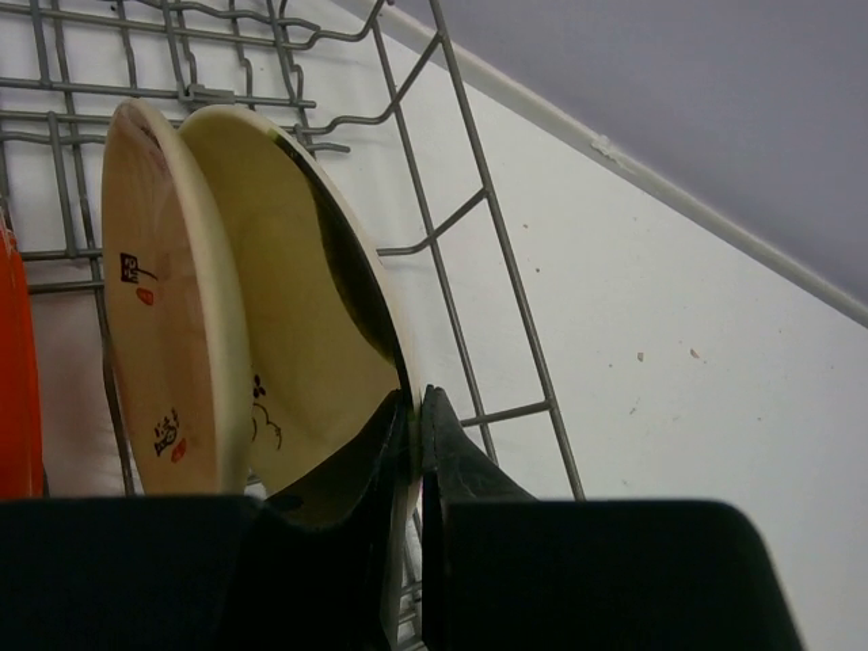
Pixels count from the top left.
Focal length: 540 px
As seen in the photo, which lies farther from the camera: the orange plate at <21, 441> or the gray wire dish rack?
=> the gray wire dish rack
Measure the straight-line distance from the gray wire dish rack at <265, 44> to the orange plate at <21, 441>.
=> about 27.2 cm
